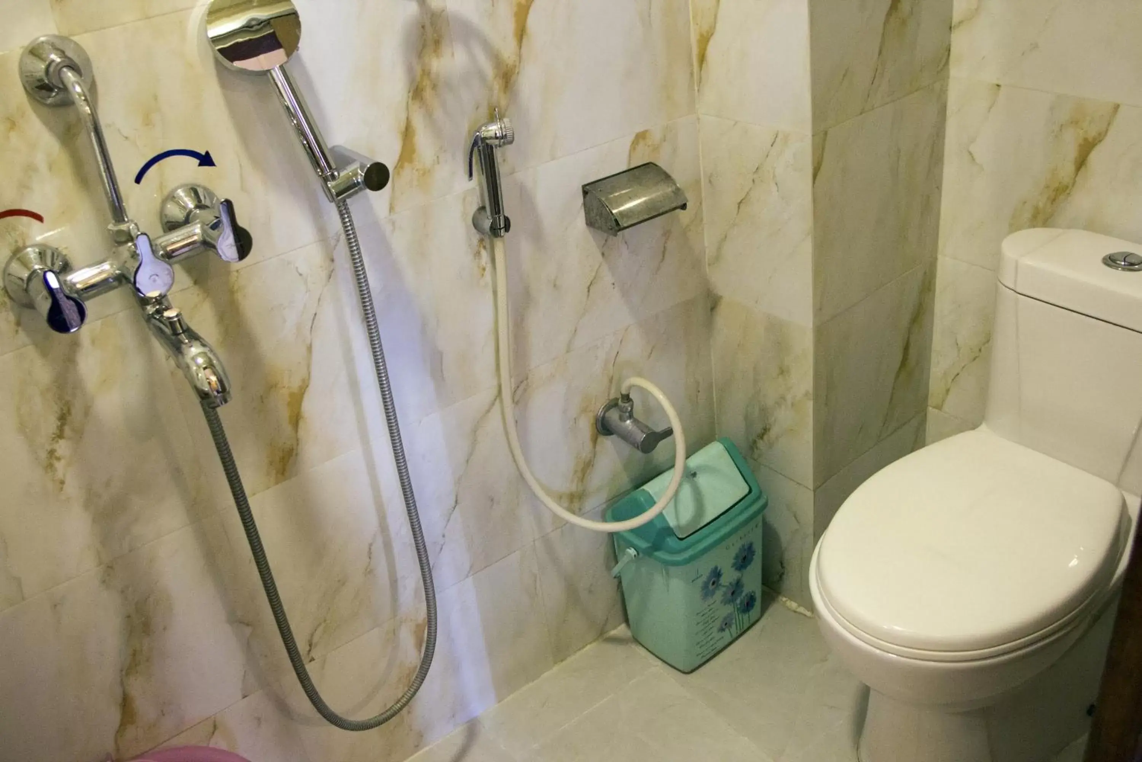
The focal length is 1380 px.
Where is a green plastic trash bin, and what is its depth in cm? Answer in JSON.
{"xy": [694, 557], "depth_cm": 195.6}
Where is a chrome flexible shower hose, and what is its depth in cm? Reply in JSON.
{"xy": [408, 503], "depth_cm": 174.4}
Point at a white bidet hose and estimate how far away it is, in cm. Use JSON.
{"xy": [515, 437], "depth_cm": 185.5}
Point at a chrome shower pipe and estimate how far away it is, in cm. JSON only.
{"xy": [96, 141], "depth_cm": 142.2}
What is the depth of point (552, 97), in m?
1.759
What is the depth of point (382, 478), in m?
1.787
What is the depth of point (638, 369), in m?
2.008
